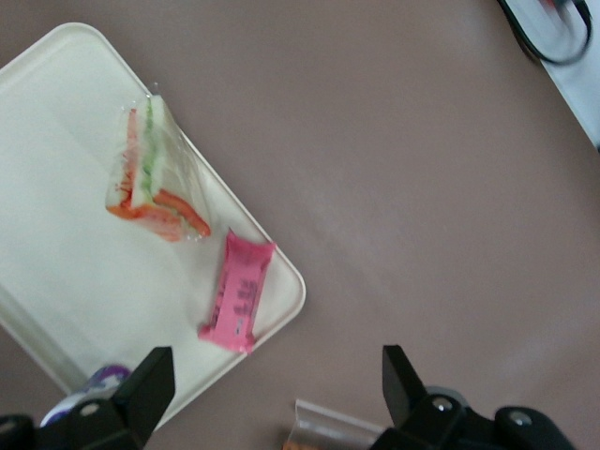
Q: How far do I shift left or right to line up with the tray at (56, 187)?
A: Left by 25.2 centimeters
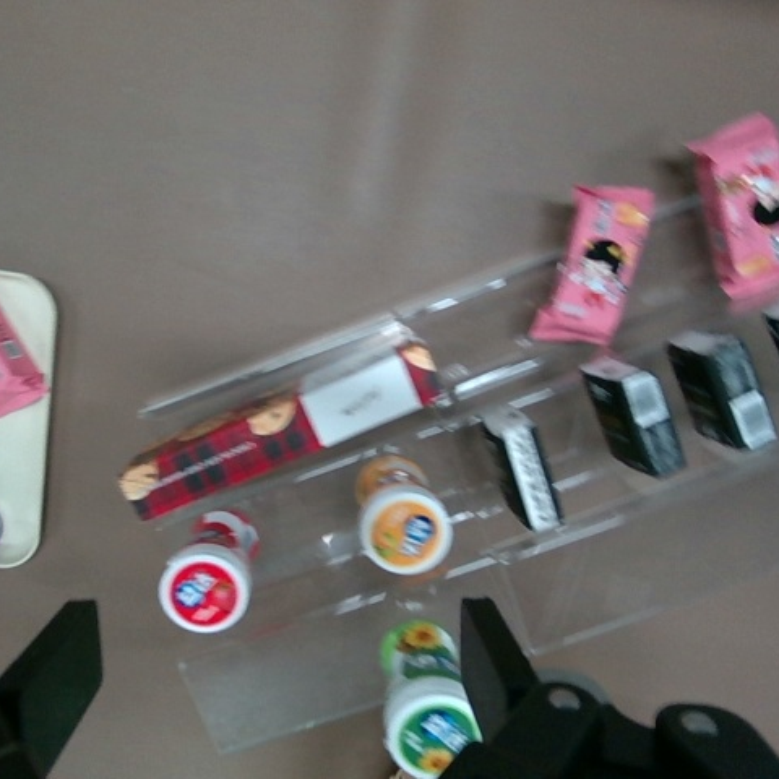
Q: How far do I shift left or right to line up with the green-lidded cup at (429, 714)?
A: Right by 6.6 centimeters
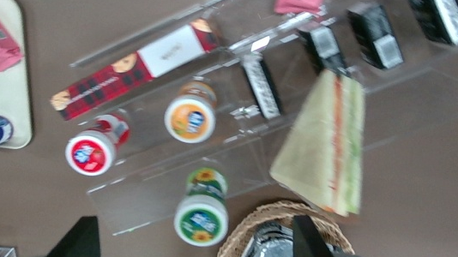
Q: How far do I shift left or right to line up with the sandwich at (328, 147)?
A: Right by 11.5 centimeters
